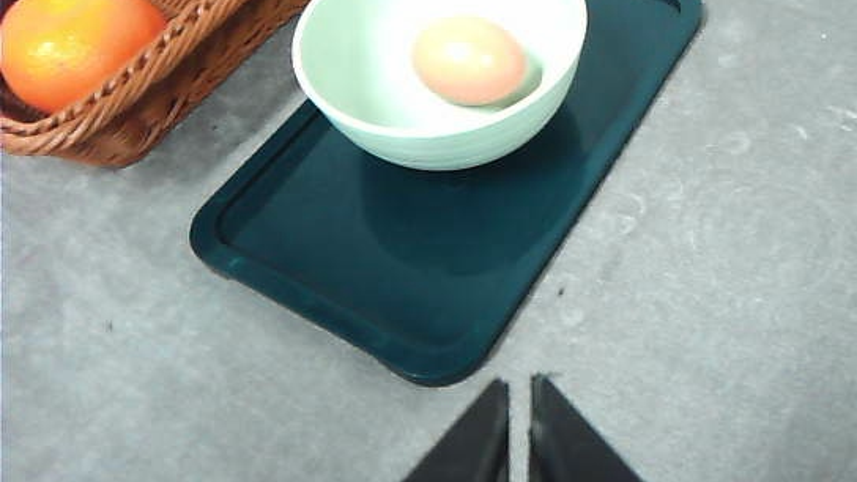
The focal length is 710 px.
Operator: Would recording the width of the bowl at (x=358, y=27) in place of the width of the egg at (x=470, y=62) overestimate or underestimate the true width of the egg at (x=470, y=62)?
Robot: Overestimate.
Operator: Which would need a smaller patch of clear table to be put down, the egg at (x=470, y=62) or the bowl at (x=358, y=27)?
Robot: The egg.
